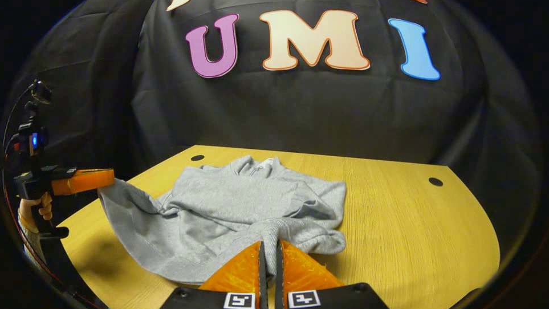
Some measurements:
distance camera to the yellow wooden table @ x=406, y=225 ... 27 centimetres
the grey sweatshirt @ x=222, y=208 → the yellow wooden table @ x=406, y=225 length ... 38 centimetres
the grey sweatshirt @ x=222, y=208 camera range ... 34 centimetres
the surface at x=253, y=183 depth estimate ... 44 centimetres
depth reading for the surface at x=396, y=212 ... 32 centimetres
